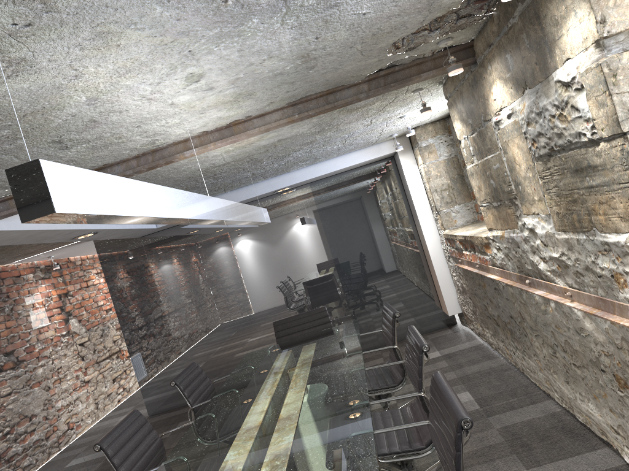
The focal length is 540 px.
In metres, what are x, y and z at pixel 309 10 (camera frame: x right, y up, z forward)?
(-0.02, 0.75, 1.82)

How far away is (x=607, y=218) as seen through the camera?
1987mm

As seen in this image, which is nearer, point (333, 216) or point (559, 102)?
point (559, 102)

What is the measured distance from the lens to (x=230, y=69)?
214 cm

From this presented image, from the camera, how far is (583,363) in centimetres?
269

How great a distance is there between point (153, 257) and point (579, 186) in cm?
509

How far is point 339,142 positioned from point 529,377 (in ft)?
8.07

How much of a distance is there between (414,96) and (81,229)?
2691 millimetres

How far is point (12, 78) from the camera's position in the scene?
64.2 inches

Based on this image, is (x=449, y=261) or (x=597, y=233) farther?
(x=449, y=261)

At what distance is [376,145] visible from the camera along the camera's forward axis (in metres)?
5.72

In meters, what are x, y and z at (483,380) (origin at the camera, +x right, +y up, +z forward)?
(1.27, -1.10, 4.11)

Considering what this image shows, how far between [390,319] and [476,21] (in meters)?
1.77

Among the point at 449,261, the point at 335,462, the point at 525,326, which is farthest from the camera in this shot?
the point at 449,261

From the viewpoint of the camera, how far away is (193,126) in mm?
2793

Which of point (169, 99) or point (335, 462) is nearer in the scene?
point (335, 462)

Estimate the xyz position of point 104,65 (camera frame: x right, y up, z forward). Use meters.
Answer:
(-0.67, 0.54, 1.74)

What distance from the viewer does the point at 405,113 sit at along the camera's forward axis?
4386 millimetres

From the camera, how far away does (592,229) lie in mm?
2139

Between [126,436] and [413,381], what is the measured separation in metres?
1.40

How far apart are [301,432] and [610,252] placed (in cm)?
136

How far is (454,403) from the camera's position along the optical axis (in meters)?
1.60

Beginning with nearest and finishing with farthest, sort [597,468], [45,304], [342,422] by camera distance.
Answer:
[342,422] < [597,468] < [45,304]
